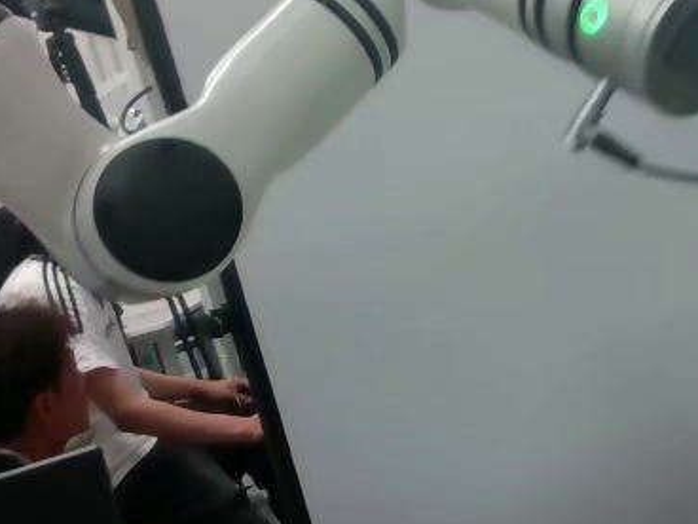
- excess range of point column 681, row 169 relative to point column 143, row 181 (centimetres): 38.7
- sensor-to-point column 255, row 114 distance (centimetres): 52.3
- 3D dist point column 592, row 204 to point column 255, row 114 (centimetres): 46.4
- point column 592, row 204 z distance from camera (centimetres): 92.0
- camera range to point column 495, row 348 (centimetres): 96.2
